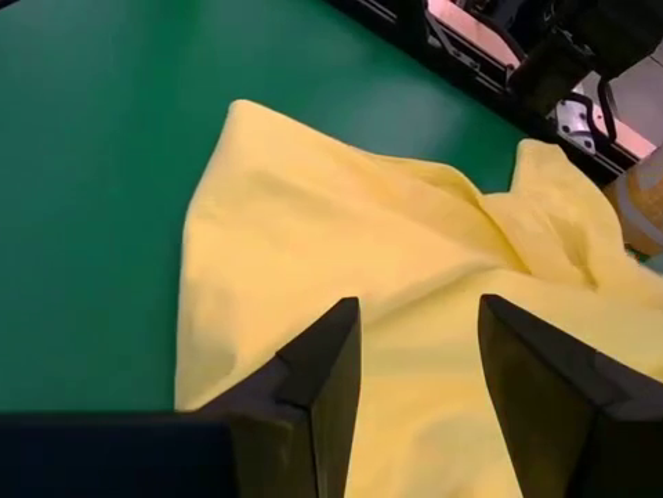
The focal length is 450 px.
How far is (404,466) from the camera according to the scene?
0.20 m

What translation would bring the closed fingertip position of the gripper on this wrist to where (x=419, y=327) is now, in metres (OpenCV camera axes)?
(0.025, 0.022, 0.122)

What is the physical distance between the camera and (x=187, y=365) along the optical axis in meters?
0.19

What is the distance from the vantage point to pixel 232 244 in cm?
22.4

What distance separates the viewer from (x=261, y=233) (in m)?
0.23

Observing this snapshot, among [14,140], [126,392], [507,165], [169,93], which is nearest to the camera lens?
[126,392]

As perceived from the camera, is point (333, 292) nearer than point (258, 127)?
Yes

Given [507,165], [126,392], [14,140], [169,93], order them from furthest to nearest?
[507,165] → [169,93] → [14,140] → [126,392]

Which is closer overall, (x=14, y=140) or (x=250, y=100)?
(x=14, y=140)

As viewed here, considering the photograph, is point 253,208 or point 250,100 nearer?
point 253,208

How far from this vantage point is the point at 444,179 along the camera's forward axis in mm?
305

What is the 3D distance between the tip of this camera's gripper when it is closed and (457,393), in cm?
13.5

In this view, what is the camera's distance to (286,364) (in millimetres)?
72

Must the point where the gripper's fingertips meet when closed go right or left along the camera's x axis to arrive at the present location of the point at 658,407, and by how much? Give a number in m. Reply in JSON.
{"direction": "right", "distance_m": 0.021}

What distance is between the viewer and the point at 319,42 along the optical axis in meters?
0.38

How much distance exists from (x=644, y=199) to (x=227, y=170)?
1.195 ft

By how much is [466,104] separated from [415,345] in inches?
11.30

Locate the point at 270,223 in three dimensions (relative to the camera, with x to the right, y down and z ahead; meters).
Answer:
(-0.031, -0.013, 0.237)

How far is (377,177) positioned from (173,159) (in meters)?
0.12

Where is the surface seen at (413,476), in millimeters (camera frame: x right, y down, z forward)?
(37, 101, 195)

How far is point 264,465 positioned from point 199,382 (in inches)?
6.09

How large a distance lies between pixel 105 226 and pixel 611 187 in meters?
0.44

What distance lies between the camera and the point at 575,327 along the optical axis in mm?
255

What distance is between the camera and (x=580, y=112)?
45.6cm

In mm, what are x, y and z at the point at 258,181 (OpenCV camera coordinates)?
(-38, -36, 247)

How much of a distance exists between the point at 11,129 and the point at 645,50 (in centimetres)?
44.2

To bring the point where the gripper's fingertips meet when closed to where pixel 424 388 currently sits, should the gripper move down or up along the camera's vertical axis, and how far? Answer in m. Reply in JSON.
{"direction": "down", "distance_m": 0.050}
